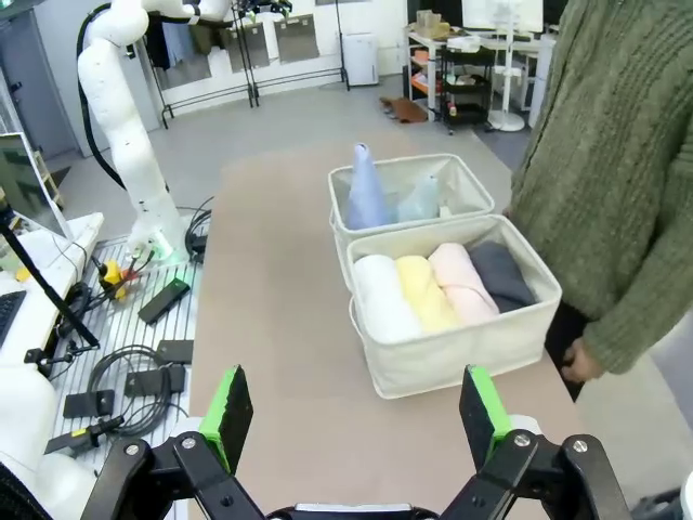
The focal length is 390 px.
farther from camera (the point at 521,95 vs the point at 641,341): the point at 521,95
camera depth of the point at 327,475: 49 cm
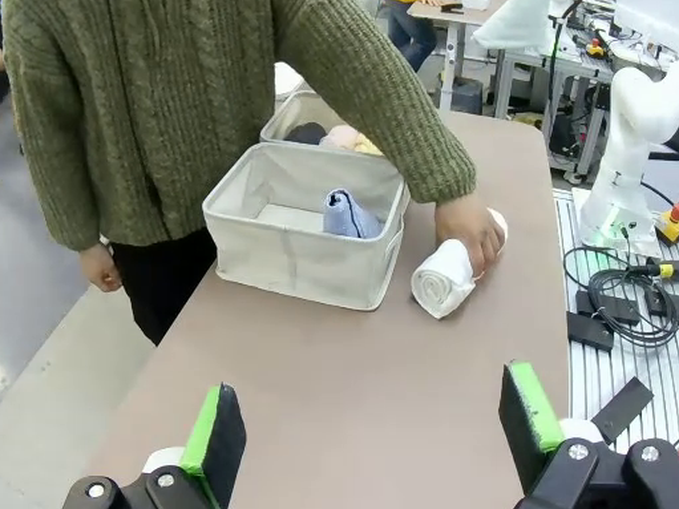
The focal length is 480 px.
farther from camera (the point at 376,318 vs the point at 658,29): the point at 658,29
camera depth of the point at 279,16: 67 cm
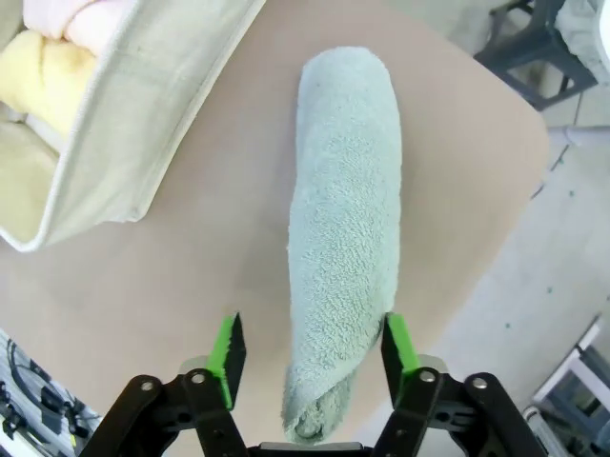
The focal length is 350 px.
farther from camera (the point at 157,126 vs the point at 434,169): the point at 434,169
camera depth of the point at 446,143: 27 cm
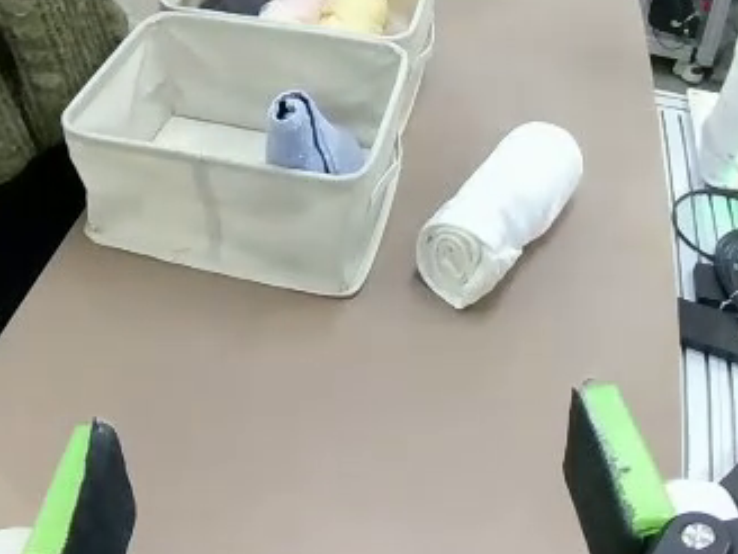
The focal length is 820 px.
camera depth of the point at 516,374: 69 cm
